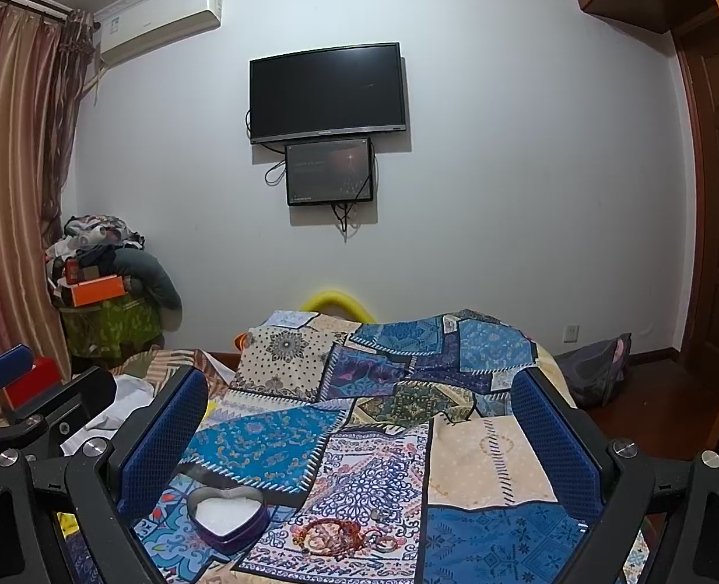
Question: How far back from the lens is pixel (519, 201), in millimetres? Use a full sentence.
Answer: From the viewpoint of this photo, pixel (519, 201) is 1544 mm away.

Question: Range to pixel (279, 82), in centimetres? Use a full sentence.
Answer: Pixel (279, 82) is at a depth of 145.7 cm.

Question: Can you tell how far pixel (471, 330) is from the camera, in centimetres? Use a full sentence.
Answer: Looking through the camera, pixel (471, 330) is about 96.5 cm away.

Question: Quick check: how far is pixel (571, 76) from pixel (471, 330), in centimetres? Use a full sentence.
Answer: The direct distance between pixel (571, 76) and pixel (471, 330) works out to 147.1 cm.

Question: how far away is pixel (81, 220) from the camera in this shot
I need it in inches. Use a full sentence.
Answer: Looking through the camera, pixel (81, 220) is about 58.7 in away.

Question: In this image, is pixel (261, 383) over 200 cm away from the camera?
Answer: No

